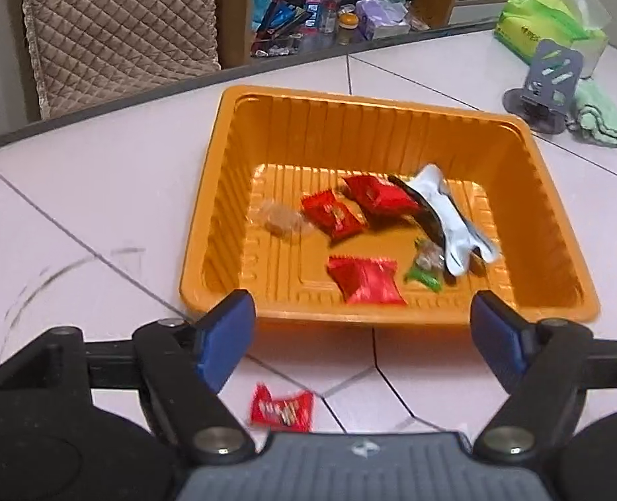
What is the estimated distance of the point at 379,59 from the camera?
57.4 centimetres

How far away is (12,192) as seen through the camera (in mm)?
391

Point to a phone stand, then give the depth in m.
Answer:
[548, 78], 0.486 m

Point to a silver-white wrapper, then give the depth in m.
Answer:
(446, 216), 0.392 m

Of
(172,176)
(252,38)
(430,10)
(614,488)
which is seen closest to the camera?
(614,488)

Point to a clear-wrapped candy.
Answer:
(278,217)

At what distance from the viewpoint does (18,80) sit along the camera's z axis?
1.15m

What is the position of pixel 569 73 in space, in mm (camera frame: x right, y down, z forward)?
(295, -196, 478)

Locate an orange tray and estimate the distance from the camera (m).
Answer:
(370, 103), 0.408 m

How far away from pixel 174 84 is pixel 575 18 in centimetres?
53.0

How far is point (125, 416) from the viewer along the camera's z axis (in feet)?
0.97

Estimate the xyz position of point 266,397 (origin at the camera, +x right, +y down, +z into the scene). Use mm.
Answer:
(-28, 92, 299)

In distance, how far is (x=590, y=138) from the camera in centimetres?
52.4

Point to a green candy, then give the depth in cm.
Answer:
[425, 266], 37.4 cm

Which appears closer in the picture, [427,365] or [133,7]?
[427,365]

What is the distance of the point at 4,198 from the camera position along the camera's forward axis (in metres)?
0.39

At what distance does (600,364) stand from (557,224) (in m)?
0.29

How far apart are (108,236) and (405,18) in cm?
103.1

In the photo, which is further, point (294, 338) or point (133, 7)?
point (133, 7)

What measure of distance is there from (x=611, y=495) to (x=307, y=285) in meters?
0.33

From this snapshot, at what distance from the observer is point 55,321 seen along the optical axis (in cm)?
32.9

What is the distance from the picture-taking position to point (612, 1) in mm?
1021
